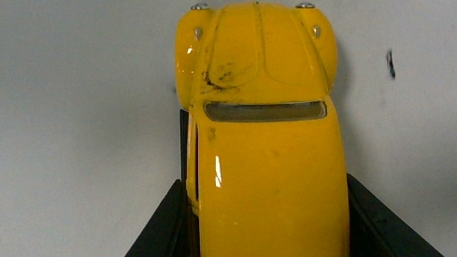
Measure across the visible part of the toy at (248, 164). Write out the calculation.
True size: about 3.6 cm
Edges: (187, 167), (343, 161)
Size in the image = sqrt((343 - 187)^2 + (167 - 161)^2) = 156 px
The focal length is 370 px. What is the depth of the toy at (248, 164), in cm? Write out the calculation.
Distance = focal length * true size / size in the image = 370 * 3.6 / 156 = 8.5 cm
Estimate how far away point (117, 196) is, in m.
0.114
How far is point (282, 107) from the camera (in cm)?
8.8
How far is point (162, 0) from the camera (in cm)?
12.4
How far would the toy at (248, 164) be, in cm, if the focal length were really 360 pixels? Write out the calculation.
Distance = focal length * true size / size in the image = 360 * 3.6 / 156 = 8.3 cm
